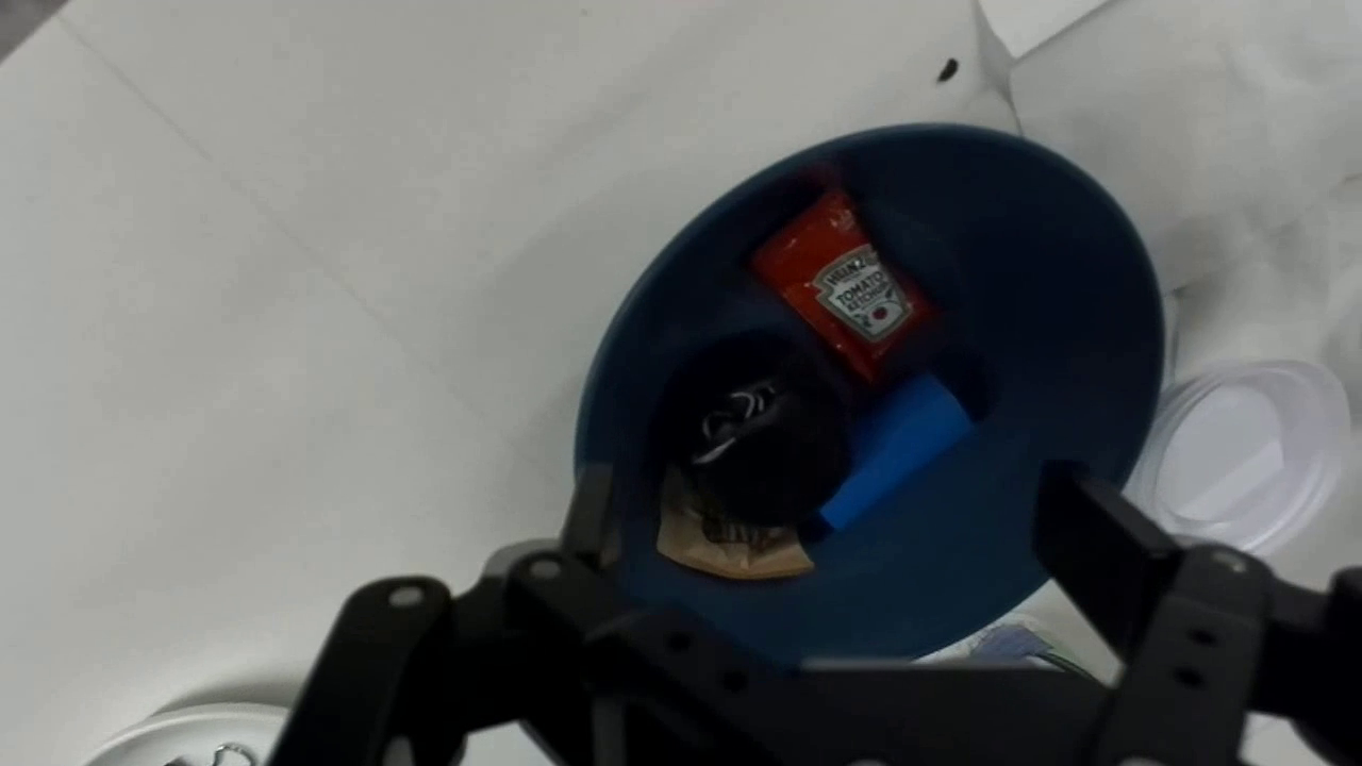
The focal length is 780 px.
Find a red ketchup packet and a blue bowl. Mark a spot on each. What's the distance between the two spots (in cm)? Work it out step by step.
Red ketchup packet: at (815, 262), depth ≈ 24.9 cm
Blue bowl: at (991, 219), depth ≈ 23.5 cm
Difference in the image plane ≈ 5.1 cm
Depth difference = 24.9 - 23.5 = 1.4 cm
Straight-line distance = sqrt(difference in the image plane^2 + depth difference^2) = sqrt(5.1^2 + 1.4^2) = 5.3 cm
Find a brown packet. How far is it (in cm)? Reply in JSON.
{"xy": [740, 551], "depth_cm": 26.1}
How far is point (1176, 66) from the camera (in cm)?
25.4
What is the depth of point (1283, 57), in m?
0.26
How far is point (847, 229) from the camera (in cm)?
24.4
